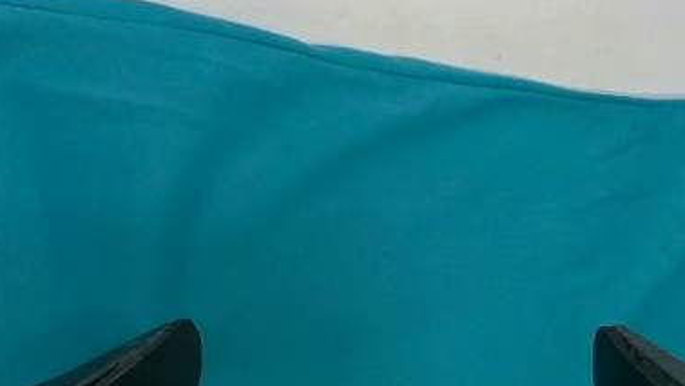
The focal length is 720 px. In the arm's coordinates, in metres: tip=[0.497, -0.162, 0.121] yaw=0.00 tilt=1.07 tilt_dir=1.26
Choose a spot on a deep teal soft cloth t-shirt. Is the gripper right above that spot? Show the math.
Deep teal soft cloth t-shirt: at (399, 245)
Going straight down, the gripper lands at: (264, 332)
Error right in the picture ≈ 0.049 m
Error up in the picture ≈ 0.033 m
Picture right, in the arm's axes = (cos(yaw), sin(yaw)) = (cos(0.00), sin(0.00)) = (1.000, 0.000)
Picture up, in the arm's axes = (-sin(yaw), cos(yaw)) = (0.000, 1.000)
Move = error right × picture right + error up × picture up = 0.049 × (1.000, 0.000) + 0.033 × (0.000, 1.000) = (0.049, 0.033) m
New position = tip + move = (0.497, -0.162) + (0.049, 0.033) = (0.546, -0.129) m
Distance to move = √(0.049² + 0.033²) = 0.059 m
Lined up (within 0.02 m)? 0.059 ≥ 0.02, so no
